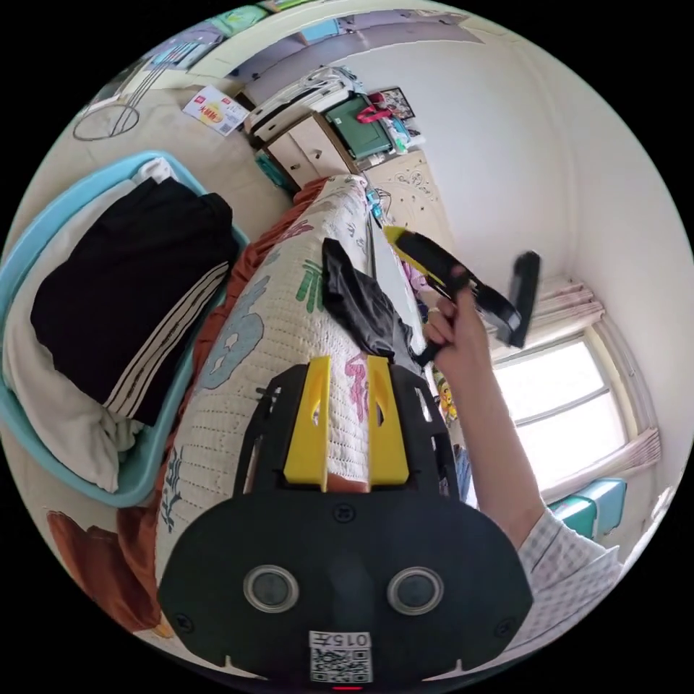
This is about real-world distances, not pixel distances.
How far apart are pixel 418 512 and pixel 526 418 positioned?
2.300m

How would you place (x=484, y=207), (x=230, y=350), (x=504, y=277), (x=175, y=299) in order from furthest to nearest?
(x=504, y=277), (x=484, y=207), (x=175, y=299), (x=230, y=350)

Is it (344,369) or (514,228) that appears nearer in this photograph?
(344,369)

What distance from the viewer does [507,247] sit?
1.590 meters

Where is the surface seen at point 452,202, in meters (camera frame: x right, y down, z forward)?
(0.911, -1.355, 1.390)

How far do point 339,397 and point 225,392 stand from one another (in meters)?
0.114

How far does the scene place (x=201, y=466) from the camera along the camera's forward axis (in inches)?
3.96

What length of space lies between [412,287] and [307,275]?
5.466ft

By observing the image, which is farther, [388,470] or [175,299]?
[175,299]

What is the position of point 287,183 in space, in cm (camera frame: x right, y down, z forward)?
(-41.2, -108.9, 99.7)

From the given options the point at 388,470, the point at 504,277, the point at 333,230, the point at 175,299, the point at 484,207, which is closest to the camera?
the point at 388,470

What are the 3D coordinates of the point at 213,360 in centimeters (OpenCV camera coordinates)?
(-12.5, 0.6, 15.9)

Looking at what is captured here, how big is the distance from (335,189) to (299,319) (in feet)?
3.091

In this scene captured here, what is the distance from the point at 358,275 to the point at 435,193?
1.724 m

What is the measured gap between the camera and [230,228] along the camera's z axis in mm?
318

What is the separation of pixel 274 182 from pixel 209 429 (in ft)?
4.799

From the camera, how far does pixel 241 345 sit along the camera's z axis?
162mm

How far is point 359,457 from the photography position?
20.6 cm

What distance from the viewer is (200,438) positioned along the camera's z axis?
112 millimetres

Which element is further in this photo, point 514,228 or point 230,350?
point 514,228

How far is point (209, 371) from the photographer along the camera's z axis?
15.1cm

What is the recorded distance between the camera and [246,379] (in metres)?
0.146

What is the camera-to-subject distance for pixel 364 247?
53.8 cm
